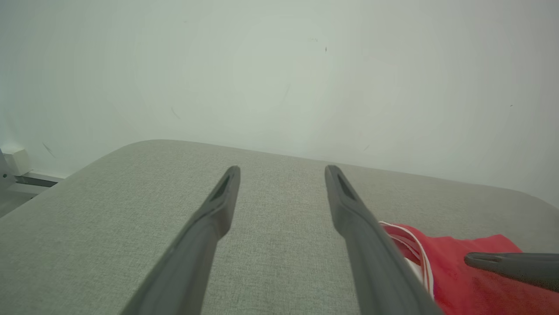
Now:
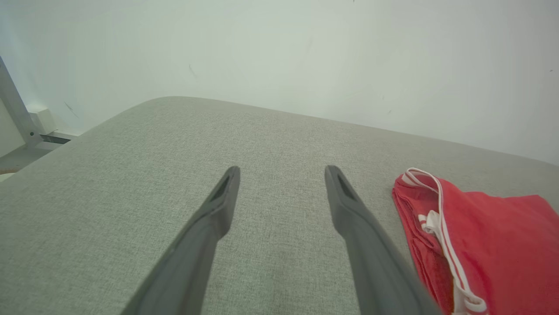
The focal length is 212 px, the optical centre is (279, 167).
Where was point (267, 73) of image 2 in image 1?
[248, 115]
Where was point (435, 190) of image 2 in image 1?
[405, 239]
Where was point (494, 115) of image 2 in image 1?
[462, 148]
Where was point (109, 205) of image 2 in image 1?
[75, 273]
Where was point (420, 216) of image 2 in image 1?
hidden
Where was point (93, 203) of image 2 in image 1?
[58, 270]
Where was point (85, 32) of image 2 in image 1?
[68, 77]
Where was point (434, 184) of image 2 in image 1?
[403, 234]
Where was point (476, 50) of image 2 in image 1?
[439, 91]
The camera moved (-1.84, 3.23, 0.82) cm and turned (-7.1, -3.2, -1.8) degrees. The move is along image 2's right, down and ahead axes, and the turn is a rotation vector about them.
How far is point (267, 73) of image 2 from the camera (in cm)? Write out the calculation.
Same point in image 1: (248, 115)
Lens distortion: small
With the camera's turn undone = (248, 115) rotated by (7.1, 3.2, 1.8) degrees = (261, 86)
Shift in y = 86 - 73 = 13 px
Pixels from centre = 86 - 167 = -81 px
Depth = (focal length * move down - pixels from centre * move ahead) / shift = (212 * 3.23 - (-81) * 0.82) / 13 = (684.76 - (-66.42)) / 13 = 751.18 / 13 = 57.8 cm
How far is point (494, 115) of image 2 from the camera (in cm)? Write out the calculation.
Same point in image 1: (462, 148)
Lens distortion: too large to triangulate
Estimated depth ~ 57.5 cm
